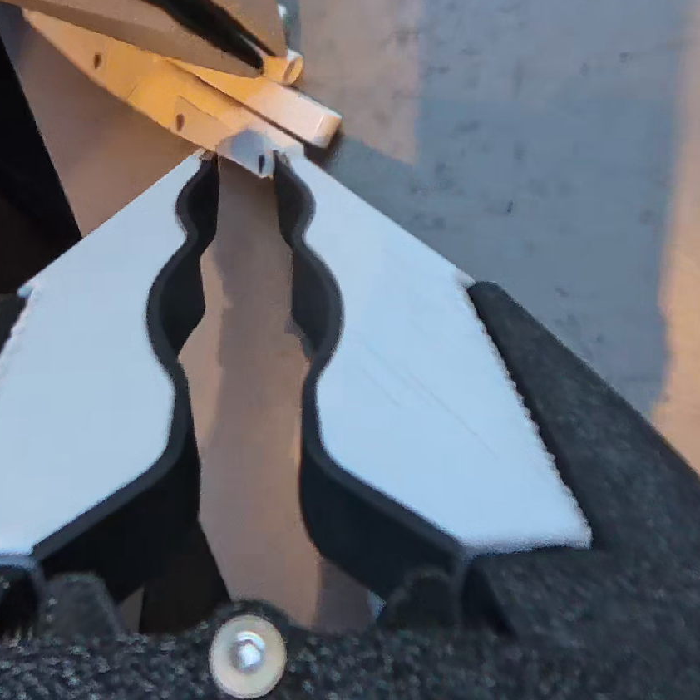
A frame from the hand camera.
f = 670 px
Input: Check which of point (345, 619) and point (185, 91) is farther from the camera.
Output: point (345, 619)
Input: how far away is point (393, 140) from the camera in this shot
Output: ~14.6 cm
Input: Let me know the depth of point (86, 187).
Output: ~17.8 cm
Input: Is point (682, 394) more in the foreground than point (462, 695)? (Y/N)
Output: N
Input: How far do you reckon point (185, 91) is from point (378, 14)?
Output: ~5.0 cm
Input: Estimate how far from the lens point (378, 14) is.
Output: ~14.0 cm
